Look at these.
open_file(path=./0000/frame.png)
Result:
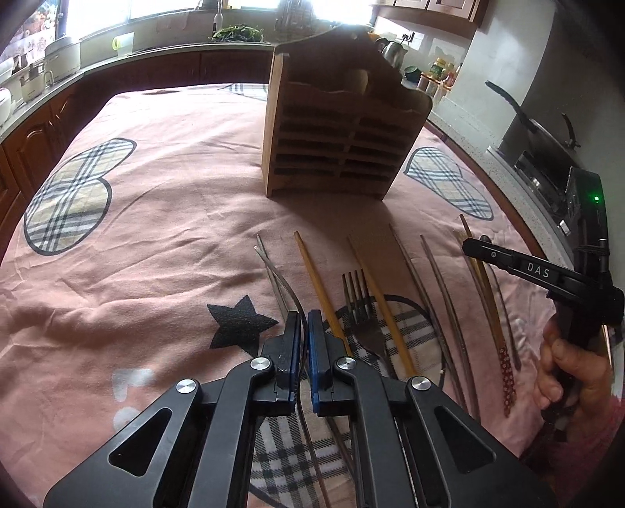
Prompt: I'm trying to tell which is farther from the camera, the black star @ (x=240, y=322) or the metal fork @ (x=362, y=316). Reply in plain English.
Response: In terms of distance to the camera, between the black star @ (x=240, y=322) and the metal fork @ (x=362, y=316) the larger belongs to the metal fork.

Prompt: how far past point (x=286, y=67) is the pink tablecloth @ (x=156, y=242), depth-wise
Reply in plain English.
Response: Behind point (x=286, y=67), at a greater camera distance, sits the pink tablecloth @ (x=156, y=242), by 3.7 cm.

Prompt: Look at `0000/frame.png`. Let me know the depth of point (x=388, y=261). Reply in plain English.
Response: Point (x=388, y=261) lies at roughly 21.3 cm from the camera.

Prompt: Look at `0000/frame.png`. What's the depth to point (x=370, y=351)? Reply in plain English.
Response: The camera is separated from point (x=370, y=351) by 16.2 cm.

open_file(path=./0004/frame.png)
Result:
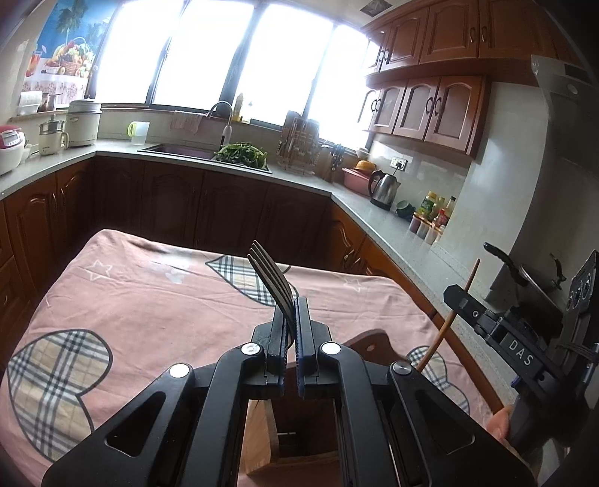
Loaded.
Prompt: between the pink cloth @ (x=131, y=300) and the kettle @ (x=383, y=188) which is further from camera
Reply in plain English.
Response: Seen from the camera, of the pink cloth @ (x=131, y=300) and the kettle @ (x=383, y=188) the further one is the kettle.

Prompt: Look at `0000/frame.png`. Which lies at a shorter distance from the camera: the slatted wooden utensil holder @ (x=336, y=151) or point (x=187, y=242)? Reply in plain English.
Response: Between the slatted wooden utensil holder @ (x=336, y=151) and point (x=187, y=242), the lens is nearest to point (x=187, y=242).

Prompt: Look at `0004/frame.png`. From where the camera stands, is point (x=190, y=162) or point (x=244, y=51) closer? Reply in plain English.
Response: Looking at point (x=190, y=162) and point (x=244, y=51), what sits nearer the lens is point (x=190, y=162).

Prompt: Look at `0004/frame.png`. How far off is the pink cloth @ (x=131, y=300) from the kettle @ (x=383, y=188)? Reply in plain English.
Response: The vector from the kettle @ (x=383, y=188) to the pink cloth @ (x=131, y=300) has a length of 144.7 cm.

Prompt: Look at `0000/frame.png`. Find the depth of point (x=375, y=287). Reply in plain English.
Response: By my estimate, point (x=375, y=287) is 19.0 cm from the camera.

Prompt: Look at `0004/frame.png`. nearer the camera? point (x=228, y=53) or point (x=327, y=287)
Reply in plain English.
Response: Depth-wise, of point (x=228, y=53) and point (x=327, y=287), the nearer is point (x=327, y=287).

